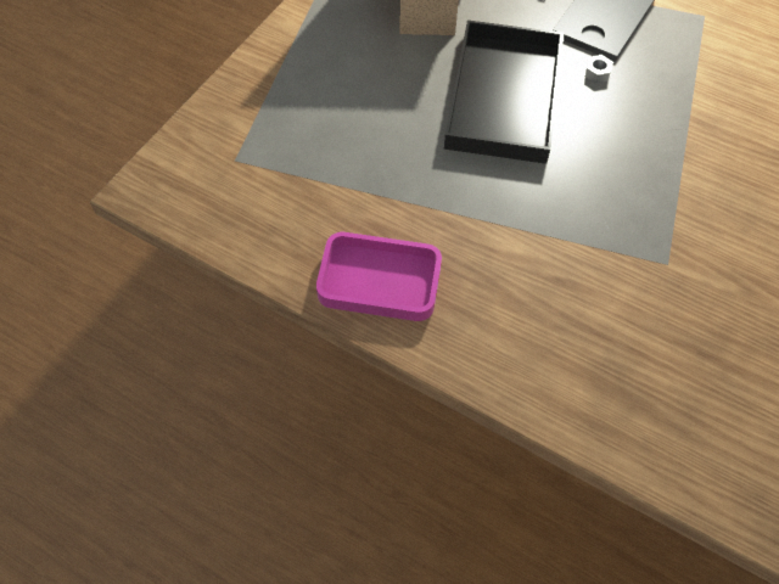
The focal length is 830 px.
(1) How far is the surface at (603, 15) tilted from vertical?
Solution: 90 degrees
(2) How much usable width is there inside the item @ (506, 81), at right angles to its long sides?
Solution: 5 in
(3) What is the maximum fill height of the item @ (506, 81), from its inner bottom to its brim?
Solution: 1 in
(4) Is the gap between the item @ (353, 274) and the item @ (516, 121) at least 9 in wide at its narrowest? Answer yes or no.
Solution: No
